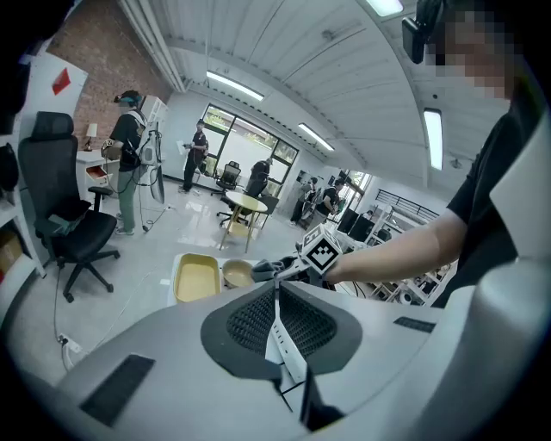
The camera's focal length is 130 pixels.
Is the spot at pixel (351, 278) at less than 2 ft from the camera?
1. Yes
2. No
1

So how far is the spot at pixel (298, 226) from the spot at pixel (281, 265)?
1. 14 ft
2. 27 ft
1

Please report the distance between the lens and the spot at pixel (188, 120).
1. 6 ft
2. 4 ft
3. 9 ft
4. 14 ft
3

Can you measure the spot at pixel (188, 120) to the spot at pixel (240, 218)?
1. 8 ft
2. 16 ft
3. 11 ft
3

